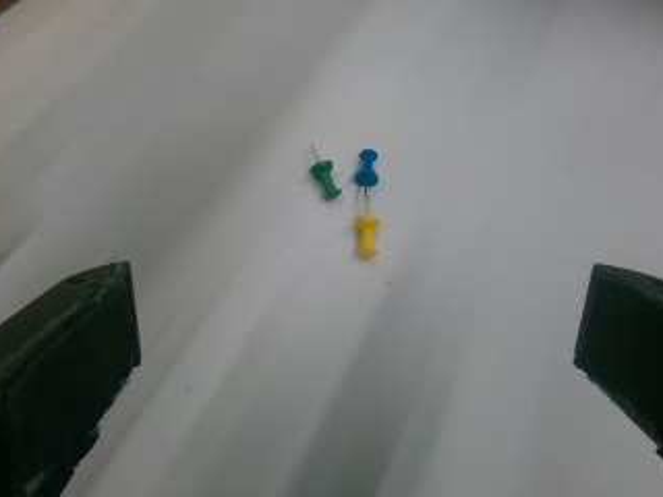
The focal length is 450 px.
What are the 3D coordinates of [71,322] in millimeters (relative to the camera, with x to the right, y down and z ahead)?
(-38, 11, 65)

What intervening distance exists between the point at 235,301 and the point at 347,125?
87 millimetres

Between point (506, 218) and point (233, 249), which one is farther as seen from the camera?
point (506, 218)

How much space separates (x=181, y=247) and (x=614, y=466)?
0.156m

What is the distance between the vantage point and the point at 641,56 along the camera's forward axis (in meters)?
0.235

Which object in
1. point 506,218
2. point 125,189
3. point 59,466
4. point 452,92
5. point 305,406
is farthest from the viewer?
point 452,92

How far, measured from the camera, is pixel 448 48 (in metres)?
0.215

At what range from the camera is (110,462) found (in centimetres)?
12.1

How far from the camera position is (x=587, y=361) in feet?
0.289

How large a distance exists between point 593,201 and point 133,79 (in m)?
0.195

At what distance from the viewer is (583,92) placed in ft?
0.711

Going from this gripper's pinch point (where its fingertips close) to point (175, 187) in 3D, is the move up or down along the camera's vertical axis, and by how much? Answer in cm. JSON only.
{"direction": "up", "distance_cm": 3.0}

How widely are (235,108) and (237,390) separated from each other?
0.110m

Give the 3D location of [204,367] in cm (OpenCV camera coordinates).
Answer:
(-3.9, 3.6, 13.6)

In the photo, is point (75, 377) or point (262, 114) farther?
point (262, 114)

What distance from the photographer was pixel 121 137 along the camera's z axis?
0.166m

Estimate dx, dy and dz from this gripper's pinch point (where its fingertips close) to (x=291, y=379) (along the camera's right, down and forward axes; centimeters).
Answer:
(-1.8, 3.3, 2.5)

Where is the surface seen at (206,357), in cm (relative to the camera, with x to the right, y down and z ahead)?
(-3.9, 3.3, 13.7)

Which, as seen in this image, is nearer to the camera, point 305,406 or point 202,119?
point 305,406

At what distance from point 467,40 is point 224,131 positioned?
130 millimetres

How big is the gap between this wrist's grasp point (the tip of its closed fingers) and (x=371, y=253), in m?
0.046

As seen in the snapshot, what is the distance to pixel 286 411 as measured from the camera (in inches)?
5.29

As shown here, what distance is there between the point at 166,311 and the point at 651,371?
0.124 metres

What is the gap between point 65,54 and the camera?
178 mm

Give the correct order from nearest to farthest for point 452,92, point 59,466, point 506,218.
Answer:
point 59,466, point 506,218, point 452,92

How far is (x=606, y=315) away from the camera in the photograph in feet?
0.274

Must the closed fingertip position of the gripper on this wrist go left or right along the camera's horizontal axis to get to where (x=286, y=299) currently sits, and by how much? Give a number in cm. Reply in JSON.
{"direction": "left", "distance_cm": 2.1}
